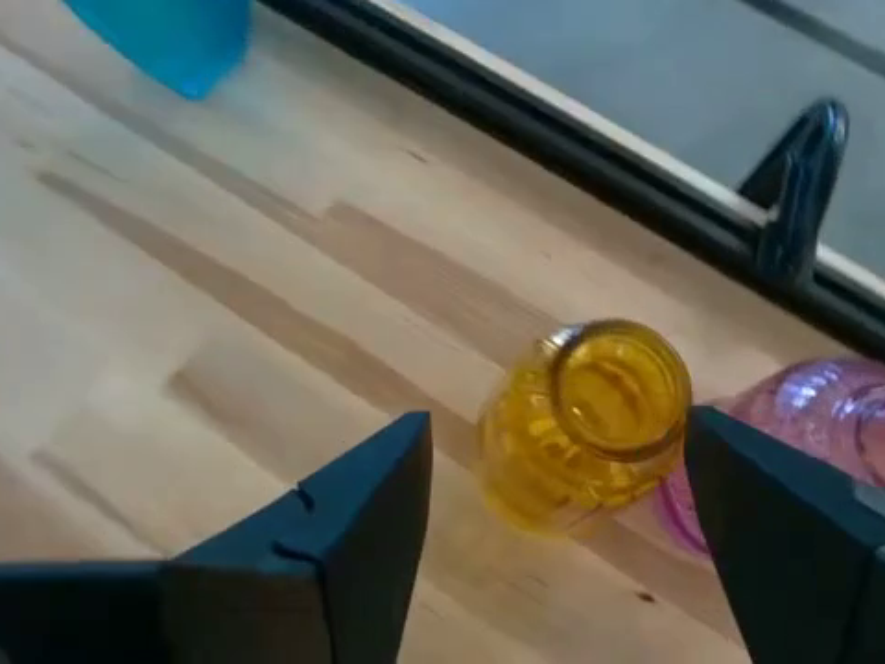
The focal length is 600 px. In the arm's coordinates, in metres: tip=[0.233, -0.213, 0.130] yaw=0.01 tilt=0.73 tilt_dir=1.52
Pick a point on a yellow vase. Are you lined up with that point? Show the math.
Yellow vase: pixel (585, 414)
Going straight down, the gripper lands at: (523, 487)
Error right in the image ≈ 0.012 m
Error up in the image ≈ 0.014 m
Image right, in the arm's axes = (cos(yaw), sin(yaw)) = (cos(0.01), sin(0.01)) = (1.000, 0.010)
Image up, in the arm's axes = (-sin(yaw), cos(yaw)) = (-0.010, 1.000)
Move = error right × image right + error up × image up = 0.012 × (1.000, 0.010) + 0.014 × (-0.010, 1.000) = (0.012, 0.014) m
Target = tip + move = (0.233, -0.213) + (0.012, 0.014) = (0.245, -0.199) m
Length of the move = √(0.012² + 0.014²) = 0.018 m
Lined up (within 0.02 m)? 0.018 < 0.02, so yes
